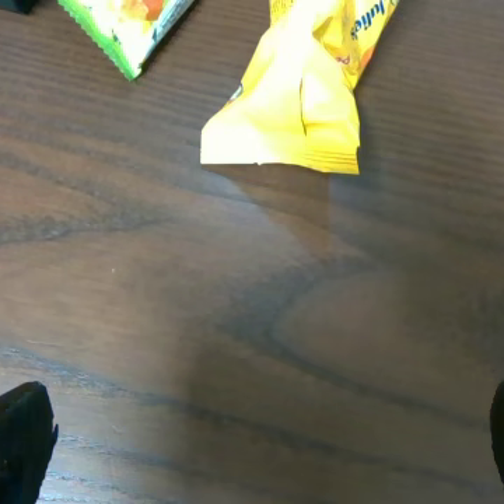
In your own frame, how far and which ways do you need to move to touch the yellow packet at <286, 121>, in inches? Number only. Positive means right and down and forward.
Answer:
[0.3, -1.8, 3.6]
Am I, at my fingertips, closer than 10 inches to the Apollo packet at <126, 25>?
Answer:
Yes.
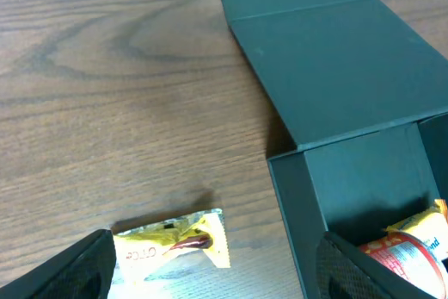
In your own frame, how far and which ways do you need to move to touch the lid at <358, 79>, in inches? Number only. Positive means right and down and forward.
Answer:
[5.6, -0.4, 7.9]
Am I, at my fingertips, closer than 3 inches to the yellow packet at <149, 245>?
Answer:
No.
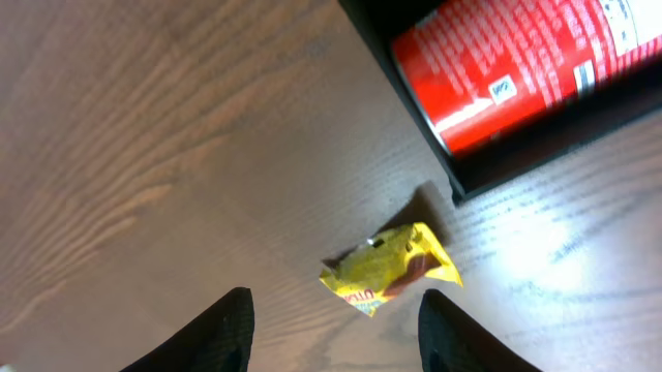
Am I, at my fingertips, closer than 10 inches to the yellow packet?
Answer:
Yes.
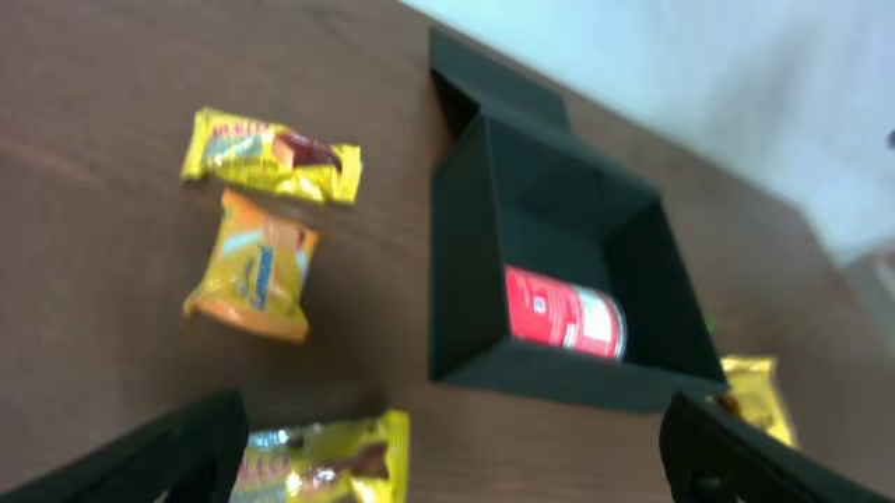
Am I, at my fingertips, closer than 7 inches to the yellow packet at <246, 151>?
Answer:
No.
